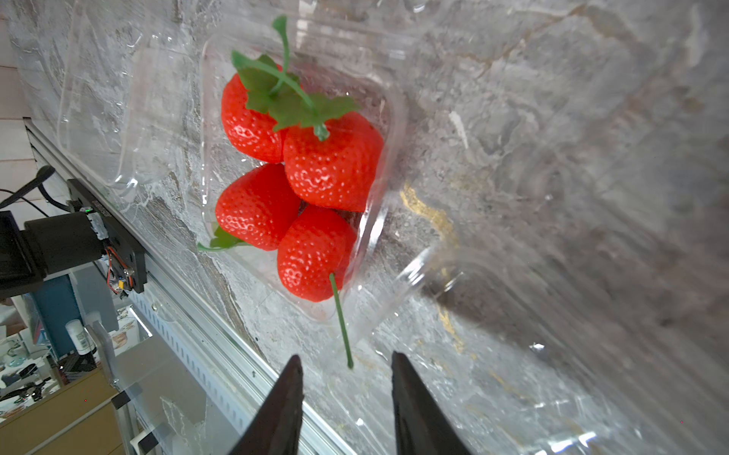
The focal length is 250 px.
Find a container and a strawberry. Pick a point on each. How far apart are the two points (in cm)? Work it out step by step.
Container: pixel (347, 59), depth ≈ 11.0 cm
Strawberry: pixel (256, 209), depth ≈ 11.8 cm
Gap across the image ≈ 7.4 cm
Depth gap = 11.8 - 11.0 = 0.8 cm
Distance = √(gap across the image² + depth gap²) = √(7.4² + 0.8²) = 7.4 cm
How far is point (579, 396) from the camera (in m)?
0.097
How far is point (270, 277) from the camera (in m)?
0.180
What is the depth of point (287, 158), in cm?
9.9
